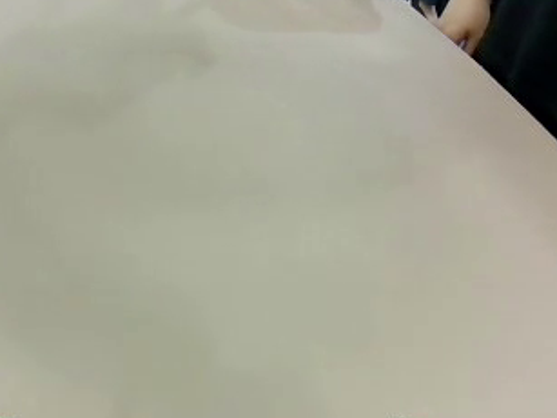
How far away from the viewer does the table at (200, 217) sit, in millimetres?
460 mm.
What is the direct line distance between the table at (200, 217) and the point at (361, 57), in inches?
13.6 in.
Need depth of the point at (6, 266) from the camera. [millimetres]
386 mm.
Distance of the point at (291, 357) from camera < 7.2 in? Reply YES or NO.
NO.
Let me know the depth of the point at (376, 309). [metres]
0.428 m.
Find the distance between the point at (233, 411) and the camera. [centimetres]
34.5 cm.
